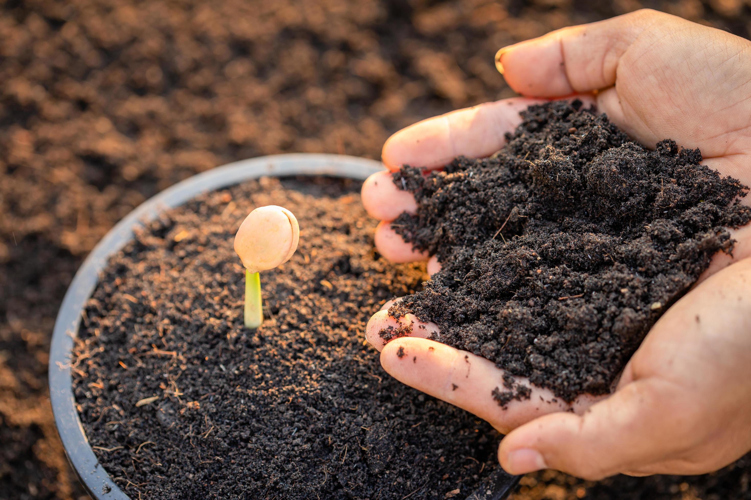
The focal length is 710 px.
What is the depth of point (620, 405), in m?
0.203
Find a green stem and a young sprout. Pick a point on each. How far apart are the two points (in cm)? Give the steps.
Green stem: at (253, 300), depth ≈ 25.0 cm
Young sprout: at (264, 252), depth ≈ 22.8 cm
Gap across the image ≈ 1.9 cm
Depth gap = 25.0 − 22.8 = 2.2 cm
Total distance = √(gap across the image² + depth gap²) = √(1.9² + 2.2²) = 2.9 cm
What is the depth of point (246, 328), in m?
0.259
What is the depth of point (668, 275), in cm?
22.4
